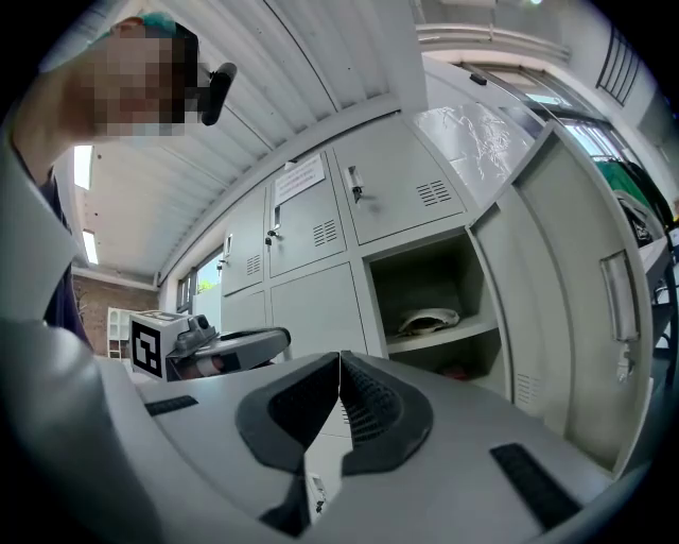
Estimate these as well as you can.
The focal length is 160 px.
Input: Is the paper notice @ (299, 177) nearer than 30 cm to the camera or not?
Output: no
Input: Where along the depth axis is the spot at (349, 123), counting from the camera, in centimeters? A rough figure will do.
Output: roughly 108 cm
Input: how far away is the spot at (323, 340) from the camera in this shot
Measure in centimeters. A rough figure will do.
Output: roughly 36 cm
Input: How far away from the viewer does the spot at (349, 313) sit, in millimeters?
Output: roughly 350 mm
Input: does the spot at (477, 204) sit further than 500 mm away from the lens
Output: no
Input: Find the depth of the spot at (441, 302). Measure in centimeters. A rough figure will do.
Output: roughly 60 cm
